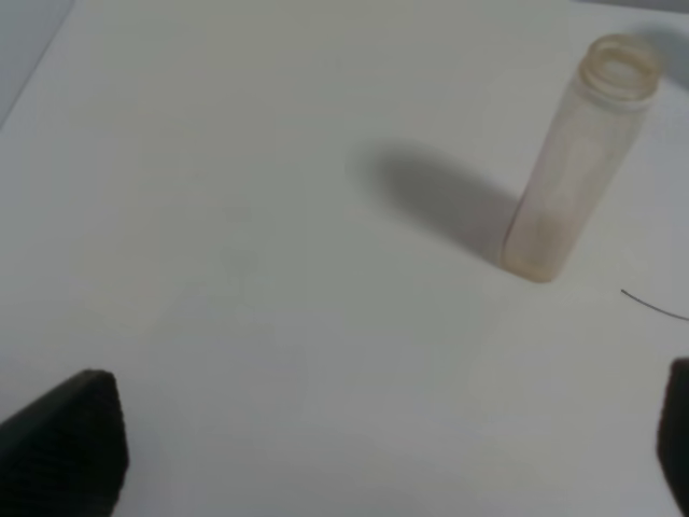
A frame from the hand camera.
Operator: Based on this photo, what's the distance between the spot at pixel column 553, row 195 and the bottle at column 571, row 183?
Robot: 1.4 cm
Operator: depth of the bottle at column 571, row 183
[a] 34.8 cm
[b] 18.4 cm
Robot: [a]
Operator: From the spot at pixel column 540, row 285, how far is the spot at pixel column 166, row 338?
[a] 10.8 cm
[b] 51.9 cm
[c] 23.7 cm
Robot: [c]
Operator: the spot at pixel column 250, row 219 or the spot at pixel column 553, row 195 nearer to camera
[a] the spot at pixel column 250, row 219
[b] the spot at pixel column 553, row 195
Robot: [b]
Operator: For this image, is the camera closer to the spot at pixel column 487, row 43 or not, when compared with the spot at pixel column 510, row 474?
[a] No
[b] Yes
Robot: [a]
